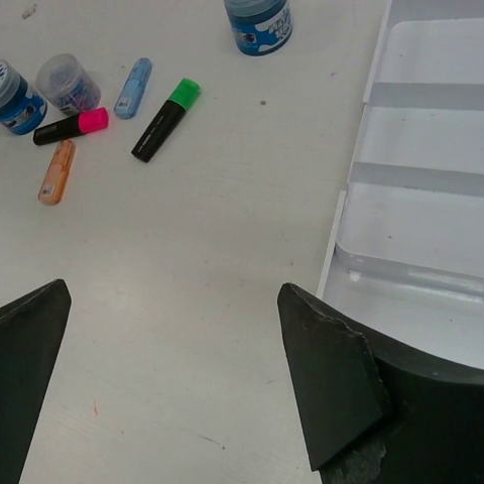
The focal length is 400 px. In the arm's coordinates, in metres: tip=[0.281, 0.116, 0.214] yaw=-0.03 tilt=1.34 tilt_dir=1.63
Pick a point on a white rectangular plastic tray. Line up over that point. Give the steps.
White rectangular plastic tray: at (437, 133)
Spot straight below the gripper: (267, 366)
Error right in the picture ~ 0.161 m
Error up in the picture ~ 0.184 m
Picture right, in the arm's axes = (cos(yaw), sin(yaw)) = (cos(-0.03), sin(-0.03)) = (1.000, -0.030)
Picture up, in the arm's axes = (-sin(yaw), cos(yaw)) = (0.030, 1.000)
Move = error right * picture right + error up * picture up = 0.161 * (1.000, -0.030) + 0.184 * (0.030, 1.000) = (0.167, 0.179) m
Target = tip + move = (0.281, 0.116) + (0.167, 0.179) = (0.448, 0.295) m
Length of the move = sqrt(0.167**2 + 0.179**2) = 0.245 m
Lined up already (within 0.02 m)? 0.245 >= 0.02, so no
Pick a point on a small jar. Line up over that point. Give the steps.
Small jar: at (2, 93)
Spot straight below the gripper: (267, 366)
Error right in the picture ~ -0.283 m
Error up in the picture ~ 0.320 m
Picture right, in the arm's axes = (cos(yaw), sin(yaw)) = (cos(-0.03), sin(-0.03)) = (1.000, -0.030)
Picture up, in the arm's axes = (-sin(yaw), cos(yaw)) = (0.030, 1.000)
Move = error right * picture right + error up * picture up = -0.283 * (1.000, -0.030) + 0.320 * (0.030, 1.000) = (-0.273, 0.328) m
Target = tip + move = (0.281, 0.116) + (-0.273, 0.328) = (0.008, 0.444) m
Length of the move = sqrt((-0.273)**2 + 0.328**2) = 0.427 m
Lined up already (within 0.02 m)? 0.427 >= 0.02, so no
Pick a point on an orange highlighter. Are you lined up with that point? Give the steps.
Orange highlighter: at (51, 192)
Spot straight below the gripper: (267, 366)
Error right in the picture ~ -0.229 m
Error up in the picture ~ 0.200 m
Picture right, in the arm's axes = (cos(yaw), sin(yaw)) = (cos(-0.03), sin(-0.03)) = (1.000, -0.030)
Picture up, in the arm's axes = (-sin(yaw), cos(yaw)) = (0.030, 1.000)
Move = error right * picture right + error up * picture up = -0.229 * (1.000, -0.030) + 0.200 * (0.030, 1.000) = (-0.223, 0.207) m
Target = tip + move = (0.281, 0.116) + (-0.223, 0.207) = (0.058, 0.323) m
Length of the move = sqrt((-0.223)**2 + 0.207**2) = 0.304 m
Lined up (within 0.02 m)? 0.304 >= 0.02, so no
